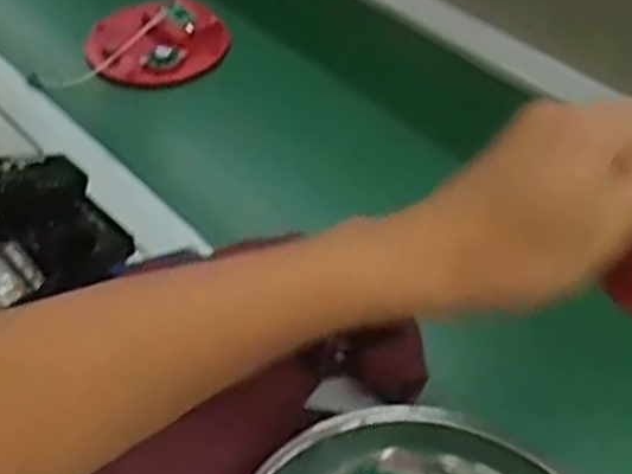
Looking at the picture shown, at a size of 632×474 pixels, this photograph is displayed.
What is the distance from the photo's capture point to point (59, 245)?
0.55 meters

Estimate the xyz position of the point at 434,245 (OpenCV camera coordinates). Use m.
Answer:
(0.048, 0.004, 0.369)

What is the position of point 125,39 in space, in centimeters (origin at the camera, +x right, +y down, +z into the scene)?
(-16.6, -17.2, 76.5)

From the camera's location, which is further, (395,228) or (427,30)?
(427,30)

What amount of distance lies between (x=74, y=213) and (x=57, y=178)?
0.03 metres

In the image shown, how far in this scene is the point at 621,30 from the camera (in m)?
1.33

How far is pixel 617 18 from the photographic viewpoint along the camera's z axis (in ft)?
4.35

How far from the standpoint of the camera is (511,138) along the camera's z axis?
1.246 feet

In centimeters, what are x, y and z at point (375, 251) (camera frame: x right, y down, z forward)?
(2.4, 0.6, 36.7)

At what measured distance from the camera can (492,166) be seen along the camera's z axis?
378mm

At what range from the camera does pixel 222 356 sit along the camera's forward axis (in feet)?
1.17

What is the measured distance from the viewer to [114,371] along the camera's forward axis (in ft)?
1.11

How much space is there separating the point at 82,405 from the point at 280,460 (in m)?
0.14

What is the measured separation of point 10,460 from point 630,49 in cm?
121.7

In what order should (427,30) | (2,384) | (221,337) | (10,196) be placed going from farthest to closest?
1. (427,30)
2. (10,196)
3. (221,337)
4. (2,384)

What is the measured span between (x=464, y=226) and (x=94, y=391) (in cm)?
16.2

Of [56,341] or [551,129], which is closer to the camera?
[56,341]

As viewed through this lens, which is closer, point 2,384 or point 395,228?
point 2,384

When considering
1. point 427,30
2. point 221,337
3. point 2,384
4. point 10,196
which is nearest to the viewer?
point 2,384

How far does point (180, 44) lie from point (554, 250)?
0.49m

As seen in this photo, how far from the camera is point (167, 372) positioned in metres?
0.35

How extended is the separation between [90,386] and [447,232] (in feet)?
0.51

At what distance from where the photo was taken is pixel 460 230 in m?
0.37
